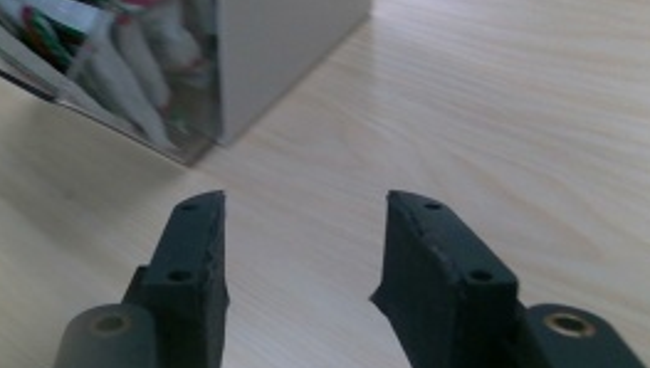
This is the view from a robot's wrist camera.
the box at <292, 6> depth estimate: 0.251 m
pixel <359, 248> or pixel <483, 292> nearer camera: Pixel <483, 292>
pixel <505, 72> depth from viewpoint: 0.274 m
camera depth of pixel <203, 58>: 0.226 m
